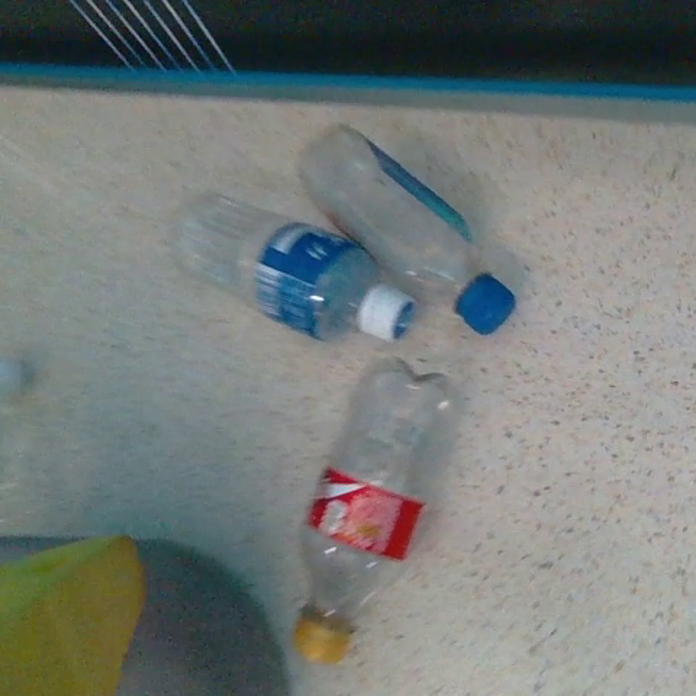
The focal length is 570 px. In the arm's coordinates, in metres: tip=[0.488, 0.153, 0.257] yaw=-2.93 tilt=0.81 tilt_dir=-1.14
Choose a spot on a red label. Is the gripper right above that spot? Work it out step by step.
Red label: pixel (361, 515)
Going straight down, the gripper lands at: (517, 551)
Gap right in the picture ≈ -0.071 m
Gap up in the picture ≈ 0.017 m
Picture right, in the arm's axes = (cos(yaw), sin(yaw)) = (cos(-2.93), sin(-2.93)) = (-0.978, -0.210)
Picture up, in the arm's axes = (-sin(yaw), cos(yaw)) = (0.210, -0.978)
Move = gap right × picture right + gap up × picture up = -0.071 × (-0.978, -0.210) + 0.017 × (0.210, -0.978) = (0.073, -0.002) m
Goal = tip + move = (0.488, 0.153) + (0.073, -0.002) = (0.561, 0.151) m
Length of the move = √(0.073² + (-0.002)²) = 0.073 m
Lined up (within 0.02 m)? 0.073 ≥ 0.02, so no
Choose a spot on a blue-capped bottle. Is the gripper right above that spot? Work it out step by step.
Blue-capped bottle: pixel (369, 195)
Going straight down, the gripper lands at: (517, 551)
Gap right in the picture ≈ -0.072 m
Gap up in the picture ≈ 0.203 m
Picture right, in the arm's axes = (cos(yaw), sin(yaw)) = (cos(-2.93), sin(-2.93)) = (-0.978, -0.210)
Picture up, in the arm's axes = (-sin(yaw), cos(yaw)) = (0.210, -0.978)
Move = gap right × picture right + gap up × picture up = -0.072 × (-0.978, -0.210) + 0.203 × (0.210, -0.978) = (0.113, -0.183) m
Goal = tip + move = (0.488, 0.153) + (0.113, -0.183) = (0.601, -0.030) m
Length of the move = √(0.113² + (-0.183)²) = 0.215 m
Lined up (within 0.02 m)? 0.215 ≥ 0.02, so no
